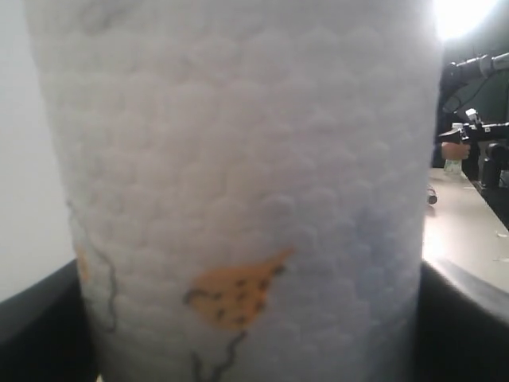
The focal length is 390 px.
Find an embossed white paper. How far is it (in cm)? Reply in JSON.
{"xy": [246, 198], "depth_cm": 5.9}
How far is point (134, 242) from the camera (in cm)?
6.4
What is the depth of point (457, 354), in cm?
7.4
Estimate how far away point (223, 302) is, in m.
0.063
